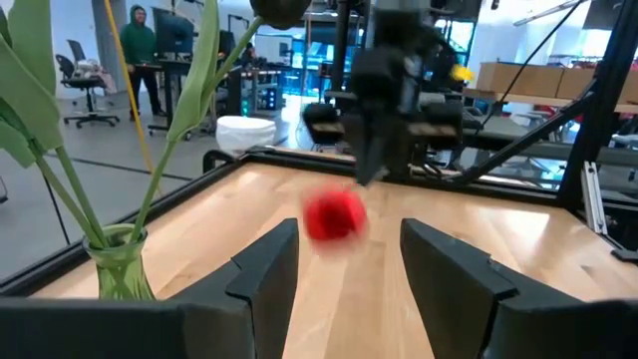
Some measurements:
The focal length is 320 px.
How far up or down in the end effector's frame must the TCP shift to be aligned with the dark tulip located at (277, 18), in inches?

up: 3.3 inches

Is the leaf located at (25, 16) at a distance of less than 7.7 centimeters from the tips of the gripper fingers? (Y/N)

N

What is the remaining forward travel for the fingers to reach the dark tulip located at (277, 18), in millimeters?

128 millimeters

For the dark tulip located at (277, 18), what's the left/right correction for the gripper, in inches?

left: 1.5 inches

